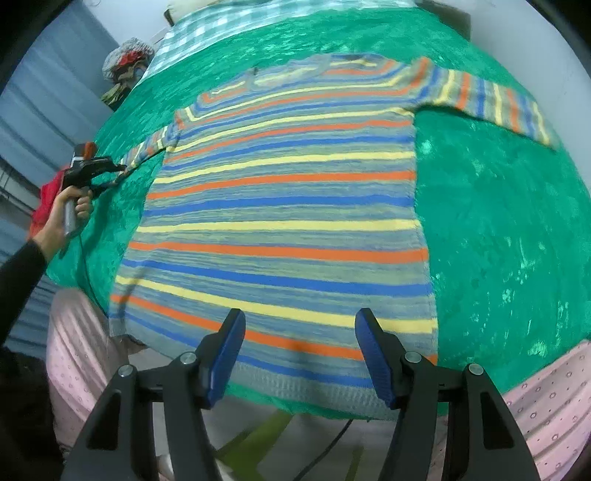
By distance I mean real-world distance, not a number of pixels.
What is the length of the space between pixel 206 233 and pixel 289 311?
4.98 inches

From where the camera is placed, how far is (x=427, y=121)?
205 mm

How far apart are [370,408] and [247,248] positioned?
17.4cm

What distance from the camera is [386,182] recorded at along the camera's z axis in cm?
19.1

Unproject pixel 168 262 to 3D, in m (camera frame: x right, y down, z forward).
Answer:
(-0.150, 0.013, 0.238)

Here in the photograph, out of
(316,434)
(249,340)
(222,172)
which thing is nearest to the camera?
(249,340)

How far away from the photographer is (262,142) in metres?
0.262

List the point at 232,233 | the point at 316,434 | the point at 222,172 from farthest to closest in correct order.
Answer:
the point at 316,434, the point at 222,172, the point at 232,233

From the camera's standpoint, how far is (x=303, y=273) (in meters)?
0.185

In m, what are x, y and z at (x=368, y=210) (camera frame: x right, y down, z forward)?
(0.061, -0.035, 0.187)

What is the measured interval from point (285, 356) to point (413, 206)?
0.163 m

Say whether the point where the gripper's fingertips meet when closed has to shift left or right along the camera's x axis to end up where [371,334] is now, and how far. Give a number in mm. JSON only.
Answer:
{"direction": "right", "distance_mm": 32}

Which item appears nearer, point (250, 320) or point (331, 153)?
point (250, 320)

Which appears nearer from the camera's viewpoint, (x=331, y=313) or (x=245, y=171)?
(x=331, y=313)

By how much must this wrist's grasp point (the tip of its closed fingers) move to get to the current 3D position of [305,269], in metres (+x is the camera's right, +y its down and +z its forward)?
(0.006, -0.022, 0.056)

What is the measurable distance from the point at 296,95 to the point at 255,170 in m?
0.151

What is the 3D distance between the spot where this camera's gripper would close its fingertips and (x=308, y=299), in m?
0.048

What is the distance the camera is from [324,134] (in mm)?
236

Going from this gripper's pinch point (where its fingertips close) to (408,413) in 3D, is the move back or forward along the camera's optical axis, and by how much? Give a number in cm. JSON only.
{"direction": "back", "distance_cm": 8.0}

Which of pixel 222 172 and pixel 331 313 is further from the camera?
pixel 222 172

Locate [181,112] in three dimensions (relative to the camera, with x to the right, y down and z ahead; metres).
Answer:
(-0.258, -0.310, 0.394)

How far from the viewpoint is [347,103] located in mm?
247

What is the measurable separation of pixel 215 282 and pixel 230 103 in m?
0.322

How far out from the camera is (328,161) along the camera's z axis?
0.720ft

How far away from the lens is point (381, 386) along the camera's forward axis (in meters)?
0.073

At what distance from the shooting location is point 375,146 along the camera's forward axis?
8.29 inches

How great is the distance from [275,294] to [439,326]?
13.5cm
